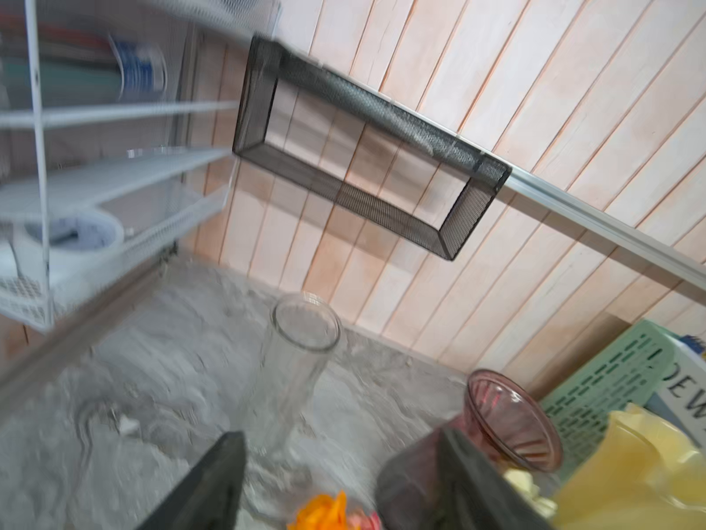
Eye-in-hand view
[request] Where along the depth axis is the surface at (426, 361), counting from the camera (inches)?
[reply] 24.0
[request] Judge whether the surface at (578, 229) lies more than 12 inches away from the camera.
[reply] yes
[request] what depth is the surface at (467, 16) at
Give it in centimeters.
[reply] 41.8
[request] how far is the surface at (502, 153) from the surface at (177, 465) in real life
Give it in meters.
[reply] 0.597
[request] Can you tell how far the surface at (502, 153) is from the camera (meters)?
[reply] 0.488
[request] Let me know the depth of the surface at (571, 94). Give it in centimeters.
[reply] 44.9
